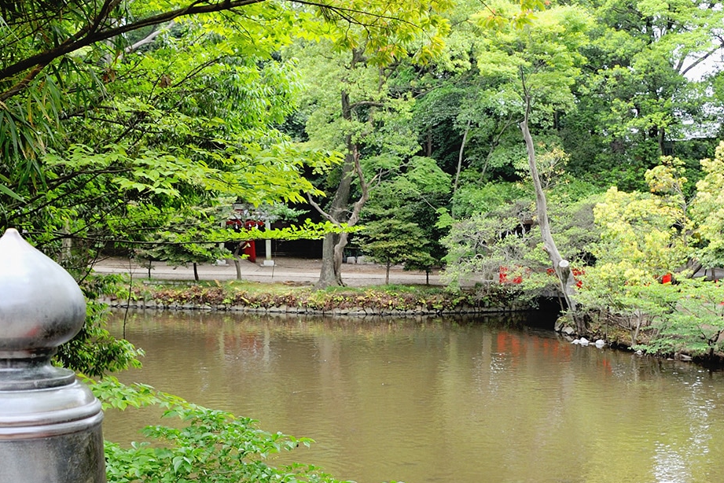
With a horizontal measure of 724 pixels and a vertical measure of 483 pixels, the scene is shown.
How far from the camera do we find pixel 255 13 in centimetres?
470

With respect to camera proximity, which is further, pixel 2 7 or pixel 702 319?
pixel 702 319

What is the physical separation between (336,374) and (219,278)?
1083 centimetres

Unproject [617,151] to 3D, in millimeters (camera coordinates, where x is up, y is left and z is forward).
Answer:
(2341, -6707, 23076)

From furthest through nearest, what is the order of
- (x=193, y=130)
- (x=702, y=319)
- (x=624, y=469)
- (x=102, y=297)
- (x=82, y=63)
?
(x=702, y=319) > (x=624, y=469) > (x=102, y=297) > (x=193, y=130) > (x=82, y=63)

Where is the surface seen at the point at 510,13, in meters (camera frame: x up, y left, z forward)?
(1.30, -0.85, 5.11)

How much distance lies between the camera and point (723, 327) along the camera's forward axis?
1552 cm

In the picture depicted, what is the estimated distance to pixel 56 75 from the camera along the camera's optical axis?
152 inches

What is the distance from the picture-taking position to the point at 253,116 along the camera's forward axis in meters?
6.63

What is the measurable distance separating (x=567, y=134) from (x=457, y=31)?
5.27 meters

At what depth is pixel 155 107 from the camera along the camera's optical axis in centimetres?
546

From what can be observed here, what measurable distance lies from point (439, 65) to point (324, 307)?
21.6 ft

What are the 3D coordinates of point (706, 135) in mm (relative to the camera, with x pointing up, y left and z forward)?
(2809, -9213, 23508)

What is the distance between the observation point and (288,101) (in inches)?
324

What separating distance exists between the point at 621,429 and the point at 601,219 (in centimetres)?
671

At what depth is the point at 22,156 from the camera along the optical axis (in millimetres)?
3512

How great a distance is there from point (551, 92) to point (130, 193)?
14754 millimetres

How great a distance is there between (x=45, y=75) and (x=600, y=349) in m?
15.3

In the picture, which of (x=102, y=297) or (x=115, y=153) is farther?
(x=102, y=297)

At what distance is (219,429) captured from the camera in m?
3.90

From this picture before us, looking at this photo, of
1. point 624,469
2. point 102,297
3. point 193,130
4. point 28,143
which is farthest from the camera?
point 624,469

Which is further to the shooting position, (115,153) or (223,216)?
(223,216)

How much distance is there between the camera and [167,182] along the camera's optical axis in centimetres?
474
